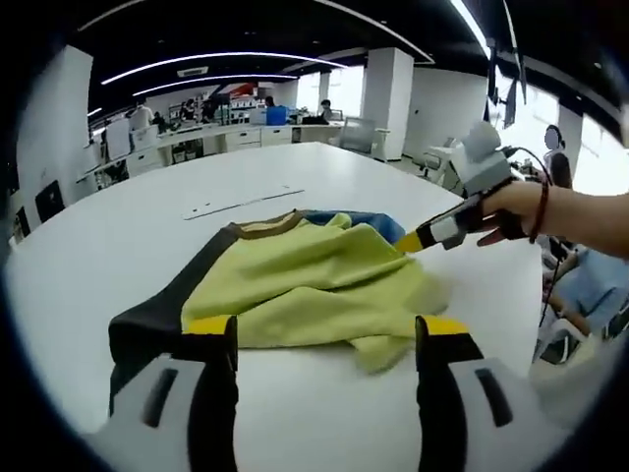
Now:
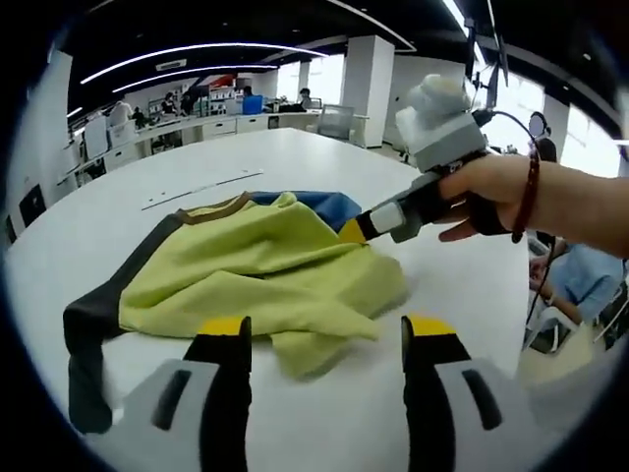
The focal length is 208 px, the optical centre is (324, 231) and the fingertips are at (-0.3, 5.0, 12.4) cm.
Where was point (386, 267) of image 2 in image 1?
[431, 282]
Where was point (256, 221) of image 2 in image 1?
[325, 240]
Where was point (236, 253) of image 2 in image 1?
[304, 268]
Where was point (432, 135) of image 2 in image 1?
[478, 167]
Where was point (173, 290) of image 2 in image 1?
[248, 304]
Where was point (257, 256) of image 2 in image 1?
[328, 271]
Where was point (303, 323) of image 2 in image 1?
[381, 329]
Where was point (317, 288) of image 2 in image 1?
[383, 299]
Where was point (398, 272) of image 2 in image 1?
[442, 286]
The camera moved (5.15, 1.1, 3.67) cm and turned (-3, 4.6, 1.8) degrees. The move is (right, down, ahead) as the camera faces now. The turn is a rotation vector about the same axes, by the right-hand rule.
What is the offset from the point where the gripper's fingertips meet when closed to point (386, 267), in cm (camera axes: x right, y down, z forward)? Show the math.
Same point in image 1: (431, 282)
Lens distortion: too large to triangulate
Depth by eye ≈ 18.3 cm
Right of the camera ≈ 5.7 cm
Down from the camera ≈ 3.3 cm
Offset = (right, down, depth) - fingertips = (5.7, 3.3, 18.3) - (-0.3, 5.0, 12.4) = (6.0, -1.7, 5.9) cm
Between the fingers? no
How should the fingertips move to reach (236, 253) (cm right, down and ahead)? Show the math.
Same point in image 1: (304, 268)
Lens distortion: too large to triangulate
Depth by eye ≈ 19.5 cm
Right of the camera ≈ -8.8 cm
Down from the camera ≈ 2.1 cm
Offset = (right, down, depth) - fingertips = (-8.8, 2.1, 19.5) - (-0.3, 5.0, 12.4) = (-8.5, -2.9, 7.1) cm
Between the fingers? no
